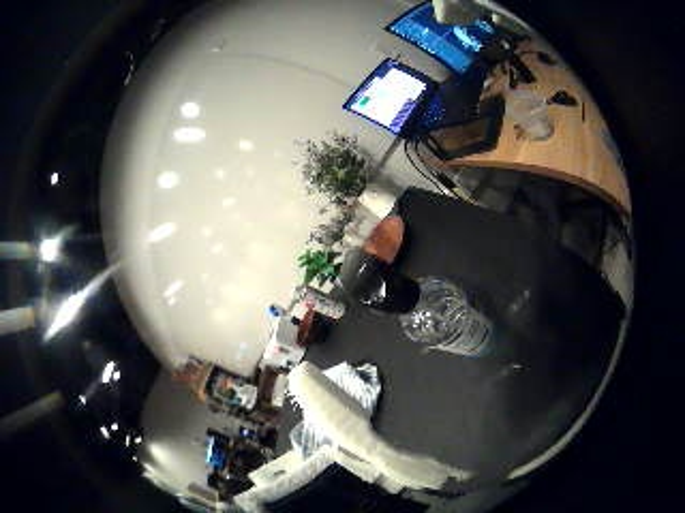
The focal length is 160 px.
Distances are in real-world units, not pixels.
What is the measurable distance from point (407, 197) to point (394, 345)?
0.534 metres

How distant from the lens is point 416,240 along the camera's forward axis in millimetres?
430

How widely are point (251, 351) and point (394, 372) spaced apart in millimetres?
1587

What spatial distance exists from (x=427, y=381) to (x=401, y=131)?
0.654 metres

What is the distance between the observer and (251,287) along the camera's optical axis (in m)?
0.941

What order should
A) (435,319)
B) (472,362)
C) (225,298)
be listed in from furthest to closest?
(225,298) → (472,362) → (435,319)

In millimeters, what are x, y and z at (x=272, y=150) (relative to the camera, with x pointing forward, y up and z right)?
(601, 456, -297)

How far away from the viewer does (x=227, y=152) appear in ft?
1.917

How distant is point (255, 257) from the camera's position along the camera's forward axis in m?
0.846

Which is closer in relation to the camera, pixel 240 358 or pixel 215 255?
pixel 215 255

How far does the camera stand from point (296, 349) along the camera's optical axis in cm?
72.9

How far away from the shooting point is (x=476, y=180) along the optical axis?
62.5 cm

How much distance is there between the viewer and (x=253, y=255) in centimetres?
84.0

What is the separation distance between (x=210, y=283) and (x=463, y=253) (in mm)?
1347

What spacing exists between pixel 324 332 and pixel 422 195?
0.666 m

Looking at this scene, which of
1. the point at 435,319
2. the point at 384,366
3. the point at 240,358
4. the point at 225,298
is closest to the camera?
the point at 435,319

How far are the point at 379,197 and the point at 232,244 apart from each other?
0.812 m

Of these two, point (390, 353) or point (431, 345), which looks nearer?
point (431, 345)

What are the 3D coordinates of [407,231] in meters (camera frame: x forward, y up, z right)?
(0.490, 0.071, 0.215)

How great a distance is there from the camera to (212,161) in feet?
1.951

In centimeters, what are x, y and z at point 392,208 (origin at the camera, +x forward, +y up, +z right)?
(59.2, 17.6, 20.1)

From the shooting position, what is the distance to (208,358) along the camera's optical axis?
1462 mm
